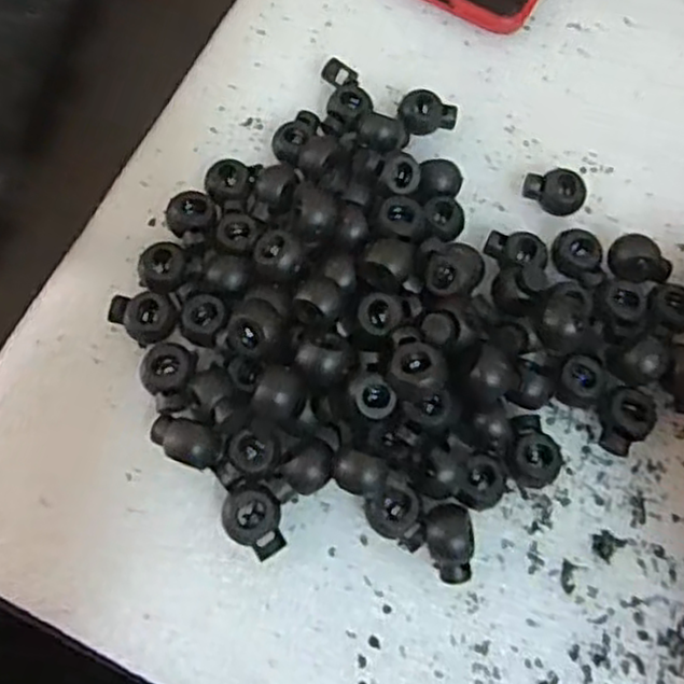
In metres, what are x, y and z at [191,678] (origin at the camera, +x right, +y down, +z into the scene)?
(-0.045, 0.097, 0.249)

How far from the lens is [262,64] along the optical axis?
12.22 inches

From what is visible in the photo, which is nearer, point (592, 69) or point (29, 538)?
point (29, 538)

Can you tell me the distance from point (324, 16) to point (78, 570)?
0.23 m

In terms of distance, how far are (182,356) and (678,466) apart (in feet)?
0.55

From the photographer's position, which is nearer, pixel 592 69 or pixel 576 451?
pixel 576 451

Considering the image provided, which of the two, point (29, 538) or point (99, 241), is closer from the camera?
point (29, 538)

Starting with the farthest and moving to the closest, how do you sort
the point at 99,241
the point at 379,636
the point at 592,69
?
1. the point at 592,69
2. the point at 99,241
3. the point at 379,636

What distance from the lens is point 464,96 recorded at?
0.31m

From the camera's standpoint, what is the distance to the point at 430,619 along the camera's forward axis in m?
0.26

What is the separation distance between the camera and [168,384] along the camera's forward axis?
26.2cm

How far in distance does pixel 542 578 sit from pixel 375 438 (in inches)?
2.66

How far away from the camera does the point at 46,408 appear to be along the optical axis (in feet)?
0.88

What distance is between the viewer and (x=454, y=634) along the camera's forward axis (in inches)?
10.11

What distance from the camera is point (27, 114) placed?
1.009 feet

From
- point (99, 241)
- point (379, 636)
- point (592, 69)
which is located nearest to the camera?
point (379, 636)

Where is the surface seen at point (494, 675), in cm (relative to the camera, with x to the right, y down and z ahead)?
(4.5, 9.7, 25.4)

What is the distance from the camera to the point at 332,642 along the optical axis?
0.25m

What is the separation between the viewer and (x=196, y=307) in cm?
26.8

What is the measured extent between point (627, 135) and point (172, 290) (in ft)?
0.62

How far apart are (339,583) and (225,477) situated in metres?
0.05

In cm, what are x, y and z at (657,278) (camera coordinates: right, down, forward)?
(11.3, -2.4, 28.8)

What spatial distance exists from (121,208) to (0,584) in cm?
13.0
